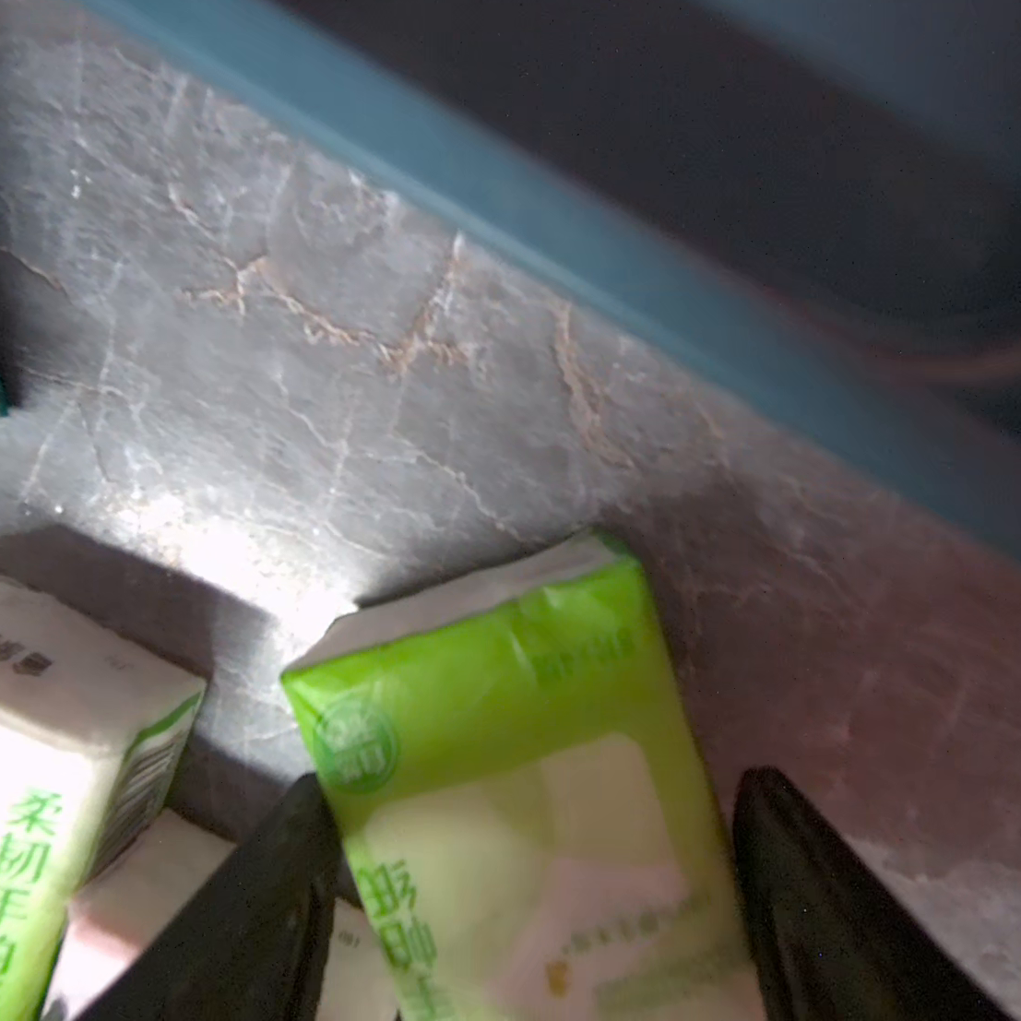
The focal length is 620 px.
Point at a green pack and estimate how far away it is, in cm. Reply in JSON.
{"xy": [498, 778], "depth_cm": 8.3}
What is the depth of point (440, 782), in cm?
8.4
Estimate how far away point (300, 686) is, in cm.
8.6
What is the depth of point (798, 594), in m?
0.11
